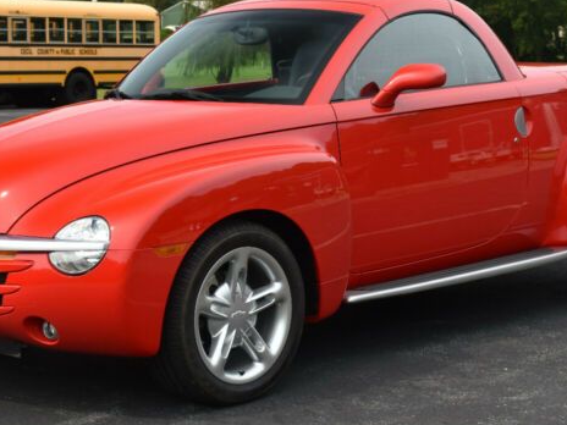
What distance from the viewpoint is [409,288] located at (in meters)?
5.91

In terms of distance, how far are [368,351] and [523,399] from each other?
108cm

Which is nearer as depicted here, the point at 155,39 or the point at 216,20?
the point at 216,20

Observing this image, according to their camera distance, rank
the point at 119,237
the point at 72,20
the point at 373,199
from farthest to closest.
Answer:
the point at 72,20 → the point at 373,199 → the point at 119,237

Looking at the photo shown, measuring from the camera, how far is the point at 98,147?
5.26 m

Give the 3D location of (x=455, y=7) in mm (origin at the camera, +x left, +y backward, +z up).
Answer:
(-877, -6712, 1045)

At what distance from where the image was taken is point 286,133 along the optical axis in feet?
18.4

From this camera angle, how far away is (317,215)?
18.0 ft

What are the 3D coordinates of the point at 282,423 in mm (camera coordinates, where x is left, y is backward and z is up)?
(2, -5039, -808)

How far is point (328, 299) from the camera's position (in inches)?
221

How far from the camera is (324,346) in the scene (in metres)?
6.36

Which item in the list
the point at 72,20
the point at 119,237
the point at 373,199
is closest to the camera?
the point at 119,237

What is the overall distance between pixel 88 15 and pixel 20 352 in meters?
30.9

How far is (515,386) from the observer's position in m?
5.53

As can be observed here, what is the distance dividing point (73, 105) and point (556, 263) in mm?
3757

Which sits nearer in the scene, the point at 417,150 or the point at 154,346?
the point at 154,346

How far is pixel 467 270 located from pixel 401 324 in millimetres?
635

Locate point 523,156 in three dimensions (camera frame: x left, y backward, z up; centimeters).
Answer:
(-121, -661, 28)

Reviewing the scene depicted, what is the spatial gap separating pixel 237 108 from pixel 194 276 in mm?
973

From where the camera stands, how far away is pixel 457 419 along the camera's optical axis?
5.04 meters

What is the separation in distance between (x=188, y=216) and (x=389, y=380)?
127cm

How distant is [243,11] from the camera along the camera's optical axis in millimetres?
6559

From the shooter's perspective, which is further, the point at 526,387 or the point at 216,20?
the point at 216,20
